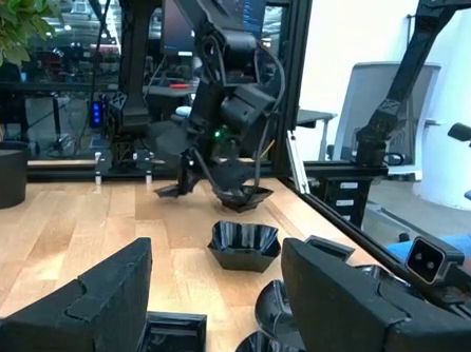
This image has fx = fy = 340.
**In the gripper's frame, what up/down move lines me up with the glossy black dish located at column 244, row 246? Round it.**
It's 0.17 m down.

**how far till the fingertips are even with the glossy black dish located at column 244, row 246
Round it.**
It's 0.31 m.

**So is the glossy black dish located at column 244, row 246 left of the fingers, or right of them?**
Right, I think.

